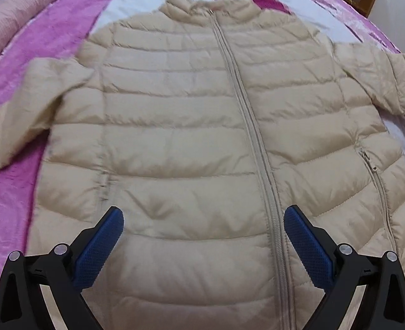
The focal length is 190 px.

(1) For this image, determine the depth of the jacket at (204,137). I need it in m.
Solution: 0.16
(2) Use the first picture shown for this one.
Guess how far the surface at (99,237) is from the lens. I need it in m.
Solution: 0.08
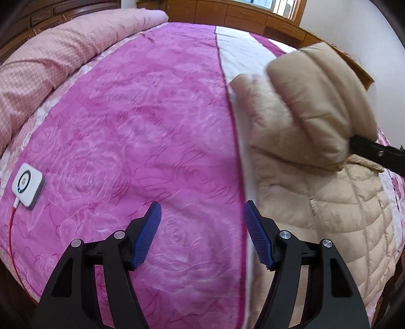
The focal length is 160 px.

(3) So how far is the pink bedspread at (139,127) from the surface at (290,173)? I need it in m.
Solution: 0.23
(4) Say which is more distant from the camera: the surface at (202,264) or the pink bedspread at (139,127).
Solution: pink bedspread at (139,127)
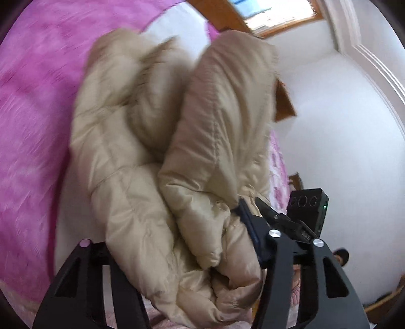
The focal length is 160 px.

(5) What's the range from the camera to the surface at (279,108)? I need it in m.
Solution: 2.10
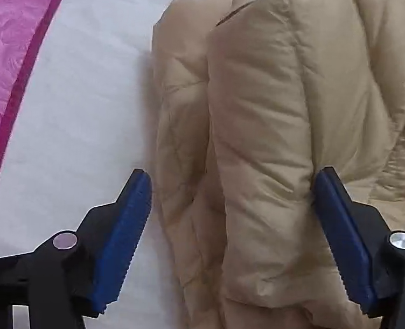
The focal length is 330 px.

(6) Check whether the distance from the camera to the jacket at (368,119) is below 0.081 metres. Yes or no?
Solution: No
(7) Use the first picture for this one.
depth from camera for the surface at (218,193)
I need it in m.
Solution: 0.14
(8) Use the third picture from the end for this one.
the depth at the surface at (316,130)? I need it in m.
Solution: 0.10
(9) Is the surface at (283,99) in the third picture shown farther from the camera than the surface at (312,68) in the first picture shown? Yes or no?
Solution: Yes
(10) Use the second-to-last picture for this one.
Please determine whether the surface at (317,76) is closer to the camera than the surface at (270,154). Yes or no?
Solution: No
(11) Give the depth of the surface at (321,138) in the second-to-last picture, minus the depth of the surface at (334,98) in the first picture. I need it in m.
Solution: 1.44
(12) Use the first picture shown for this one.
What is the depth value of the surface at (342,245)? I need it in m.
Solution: 0.06
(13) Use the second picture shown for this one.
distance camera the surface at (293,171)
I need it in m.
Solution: 0.18
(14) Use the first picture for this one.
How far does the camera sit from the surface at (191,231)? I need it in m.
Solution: 0.13
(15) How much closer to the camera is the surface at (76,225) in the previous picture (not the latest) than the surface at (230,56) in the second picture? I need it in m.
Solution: 0.32
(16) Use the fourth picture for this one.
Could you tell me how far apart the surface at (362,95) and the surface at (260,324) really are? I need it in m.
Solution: 0.09
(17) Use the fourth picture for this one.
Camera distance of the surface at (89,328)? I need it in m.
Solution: 0.14
